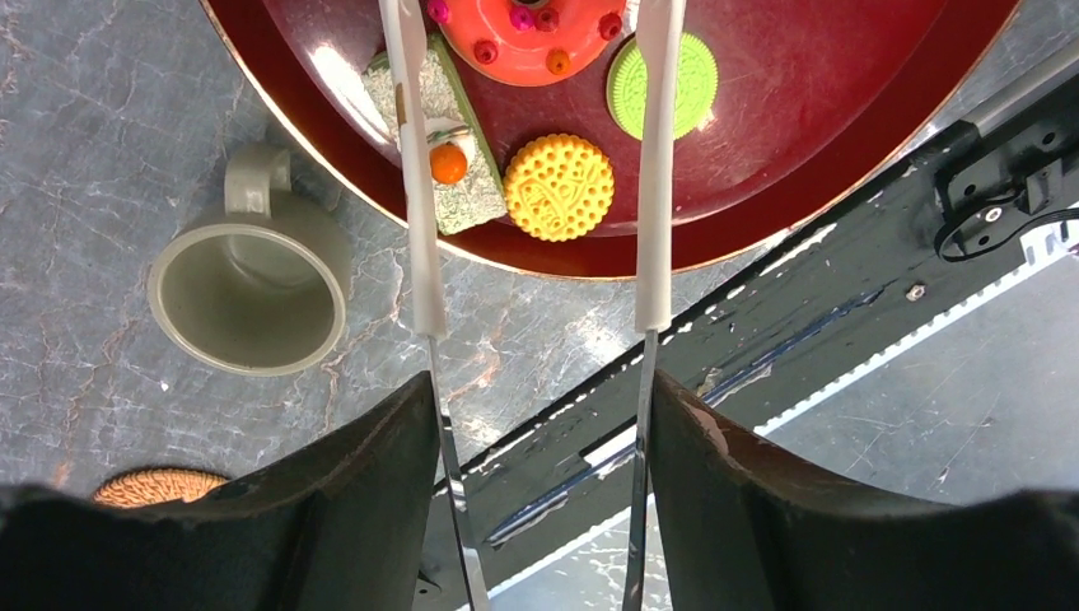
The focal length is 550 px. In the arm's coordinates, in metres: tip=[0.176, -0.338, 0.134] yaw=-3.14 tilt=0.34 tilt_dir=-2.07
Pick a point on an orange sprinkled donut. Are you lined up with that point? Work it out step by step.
Orange sprinkled donut: pixel (529, 41)
Going straight down, the gripper lands at: (500, 213)
Gap right in the image ≈ 0.011 m
Gap up in the image ≈ 0.071 m
Image right, in the arm's axes = (cos(yaw), sin(yaw)) = (cos(-3.14), sin(-3.14)) = (-1.000, -0.002)
Image up, in the arm's axes = (-sin(yaw), cos(yaw)) = (0.002, -1.000)
Move = gap right × image right + gap up × image up = 0.011 × (-1.000, -0.002) + 0.071 × (0.002, -1.000) = (-0.011, -0.071) m
New position = tip + move = (0.176, -0.338) + (-0.011, -0.071) = (0.165, -0.409) m
Length of the move = √((-0.011)² + (-0.071)²) = 0.072 m
Lined up (within 0.02 m)? 0.072 ≥ 0.02, so no
